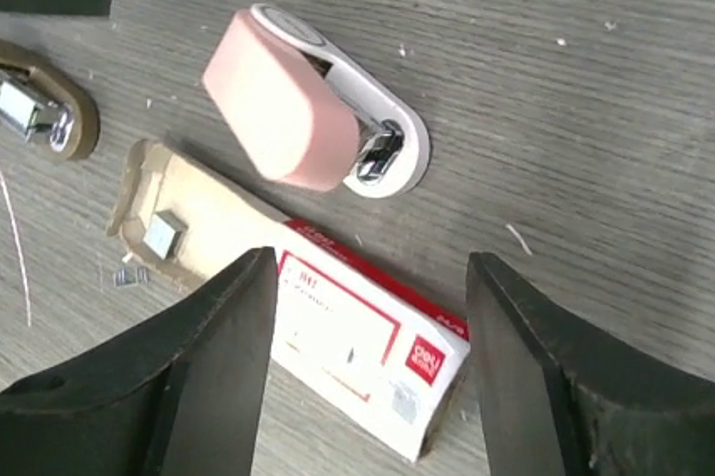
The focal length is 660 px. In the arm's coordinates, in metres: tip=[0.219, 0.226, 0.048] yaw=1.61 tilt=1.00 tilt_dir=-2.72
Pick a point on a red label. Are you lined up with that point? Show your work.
Red label: at (427, 359)
Spot straight below the gripper: (439, 254)
Gap right in the picture ≈ 0.001 m
Gap up in the picture ≈ -0.026 m
Picture right, in the arm's axes = (cos(yaw), sin(yaw)) = (cos(1.61), sin(1.61)) = (-0.039, 0.999)
Picture up, in the arm's axes = (-sin(yaw), cos(yaw)) = (-0.999, -0.039)
Move = gap right × picture right + gap up × picture up = 0.001 × (-0.039, 0.999) + (-0.026) × (-0.999, -0.039) = (0.026, 0.002) m
New position = tip + move = (0.219, 0.226) + (0.026, 0.002) = (0.245, 0.228) m
Distance to move = √(0.026² + 0.002²) = 0.026 m
Lined up (within 0.02 m)? 0.026 ≥ 0.02, so no
